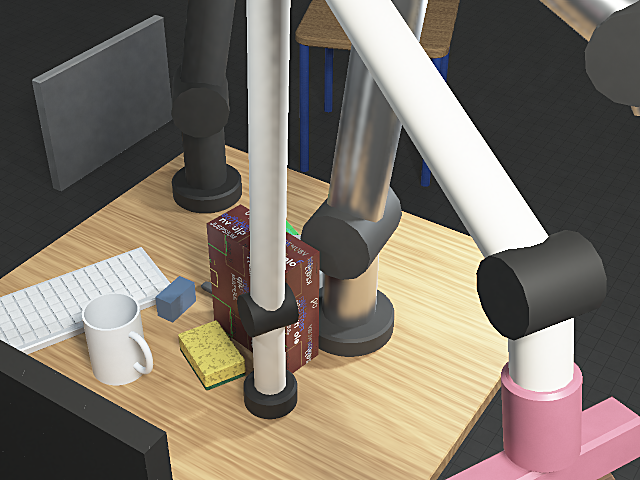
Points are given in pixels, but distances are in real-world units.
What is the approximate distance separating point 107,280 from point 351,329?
1.296 feet

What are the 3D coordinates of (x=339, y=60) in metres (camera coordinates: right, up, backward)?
(0.073, 0.676, -3.552)

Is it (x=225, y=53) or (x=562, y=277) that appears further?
(x=225, y=53)

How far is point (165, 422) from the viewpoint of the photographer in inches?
49.39

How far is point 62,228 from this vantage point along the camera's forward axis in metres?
2.706

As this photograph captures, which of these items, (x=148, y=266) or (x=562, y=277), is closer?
(x=562, y=277)

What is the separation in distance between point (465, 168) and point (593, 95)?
2.903m

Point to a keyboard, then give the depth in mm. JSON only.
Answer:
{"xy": [67, 295], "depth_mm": 1430}

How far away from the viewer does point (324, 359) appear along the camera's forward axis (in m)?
1.350

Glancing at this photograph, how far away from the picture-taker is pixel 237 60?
3.545m

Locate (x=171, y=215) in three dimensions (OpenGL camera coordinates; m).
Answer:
(-0.256, 0.042, -1.623)

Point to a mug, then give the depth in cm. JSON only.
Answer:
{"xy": [116, 345], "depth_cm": 126.2}

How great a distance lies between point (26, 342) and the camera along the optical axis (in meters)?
1.351

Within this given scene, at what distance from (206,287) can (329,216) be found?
32.0 centimetres

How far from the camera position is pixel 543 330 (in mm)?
593

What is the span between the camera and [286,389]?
125.6 cm

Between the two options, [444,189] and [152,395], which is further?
[152,395]

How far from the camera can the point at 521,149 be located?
120.63 inches

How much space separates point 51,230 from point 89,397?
2203 millimetres
